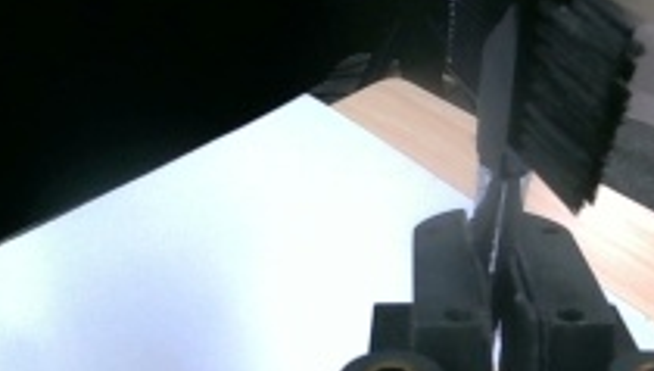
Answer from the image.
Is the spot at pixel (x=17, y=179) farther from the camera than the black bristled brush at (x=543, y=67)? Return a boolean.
true
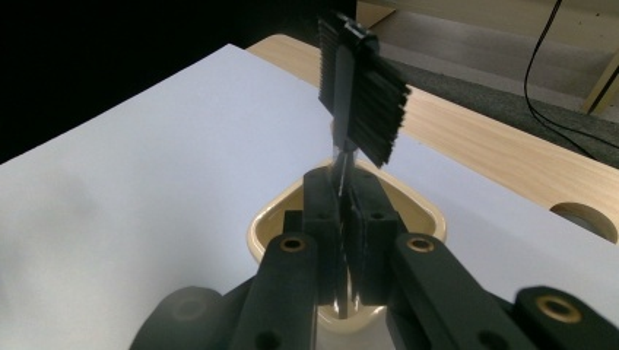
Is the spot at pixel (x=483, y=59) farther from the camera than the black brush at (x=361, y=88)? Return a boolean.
true
